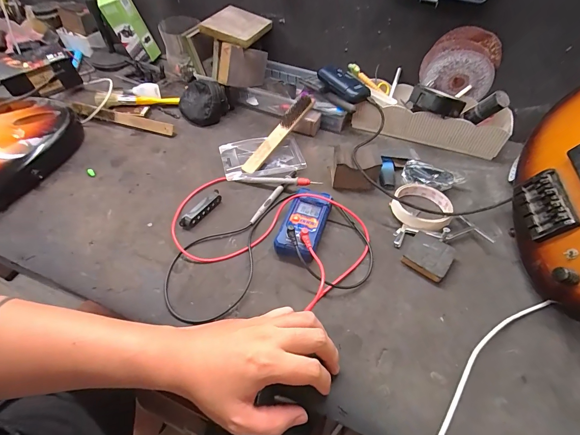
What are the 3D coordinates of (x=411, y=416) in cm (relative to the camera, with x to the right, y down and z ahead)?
(12.2, 19.9, 31.2)

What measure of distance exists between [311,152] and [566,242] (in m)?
0.38

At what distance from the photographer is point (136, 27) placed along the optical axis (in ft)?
2.35

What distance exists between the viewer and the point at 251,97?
2.171ft

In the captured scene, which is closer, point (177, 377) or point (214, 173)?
point (177, 377)

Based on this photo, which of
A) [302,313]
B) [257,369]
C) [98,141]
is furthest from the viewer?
[98,141]

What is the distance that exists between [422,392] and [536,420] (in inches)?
4.39

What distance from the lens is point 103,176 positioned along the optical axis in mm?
520

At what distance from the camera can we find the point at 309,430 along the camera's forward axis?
1.886 ft

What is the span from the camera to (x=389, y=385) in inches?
13.01

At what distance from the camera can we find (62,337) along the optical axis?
0.973 feet

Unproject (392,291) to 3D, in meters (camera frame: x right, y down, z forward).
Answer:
(0.132, 0.096, 0.401)

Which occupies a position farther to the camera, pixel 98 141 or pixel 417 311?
pixel 98 141

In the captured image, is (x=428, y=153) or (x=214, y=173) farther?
(x=428, y=153)

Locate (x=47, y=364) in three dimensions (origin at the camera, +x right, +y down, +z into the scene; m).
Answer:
(-0.223, 0.135, 0.287)

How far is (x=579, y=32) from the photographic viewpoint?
474 millimetres

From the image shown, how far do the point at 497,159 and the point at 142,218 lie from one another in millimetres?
625

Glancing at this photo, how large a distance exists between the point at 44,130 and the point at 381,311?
637mm

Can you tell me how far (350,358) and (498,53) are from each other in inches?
21.43

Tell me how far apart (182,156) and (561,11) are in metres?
0.64

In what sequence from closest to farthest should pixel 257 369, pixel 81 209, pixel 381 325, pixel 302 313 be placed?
pixel 257 369 < pixel 302 313 < pixel 381 325 < pixel 81 209

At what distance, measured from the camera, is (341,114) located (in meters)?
0.59

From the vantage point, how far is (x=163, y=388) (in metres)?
0.30
